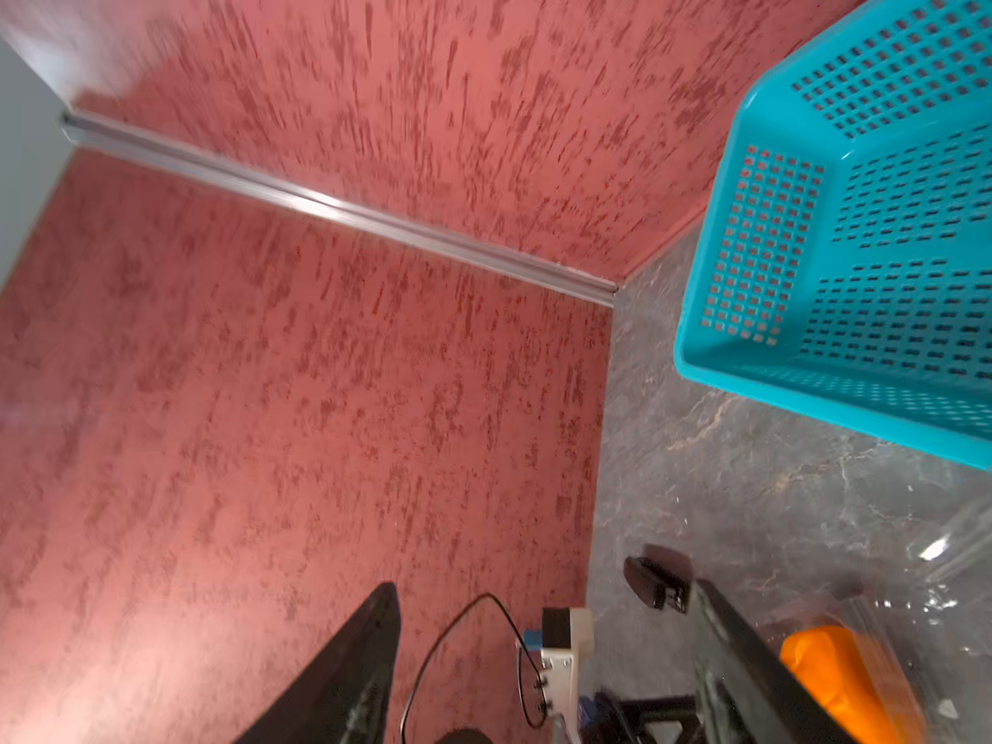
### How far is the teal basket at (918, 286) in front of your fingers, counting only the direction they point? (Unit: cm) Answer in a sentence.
The remaining forward travel before the fingers are even with the teal basket at (918, 286) is 24.6 cm.

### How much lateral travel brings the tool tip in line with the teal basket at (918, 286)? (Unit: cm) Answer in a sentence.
Lining my fingers up with the teal basket at (918, 286) takes a sideways move of 28.1 cm right.

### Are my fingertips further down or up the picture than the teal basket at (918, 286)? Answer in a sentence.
In the picture, the fingertips appear further down.

